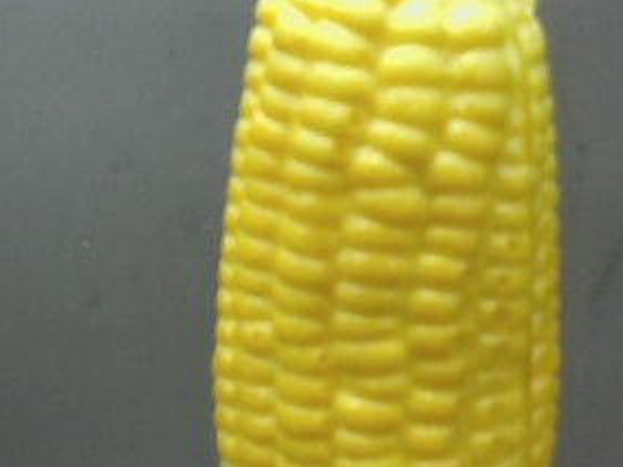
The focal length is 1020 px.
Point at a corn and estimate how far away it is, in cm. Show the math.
Position in the image: (388, 267)
Edge pixels: (227, 202), (555, 202)
Size in the image = 555 - 227 = 328 px
Actual size ~ 4.4 cm
Depth = focal length * actual size / size in the image = 1020 * 4.4 / 328 = 13.7 cm
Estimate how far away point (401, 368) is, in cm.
13.2
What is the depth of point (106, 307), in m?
0.306
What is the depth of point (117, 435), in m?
0.311
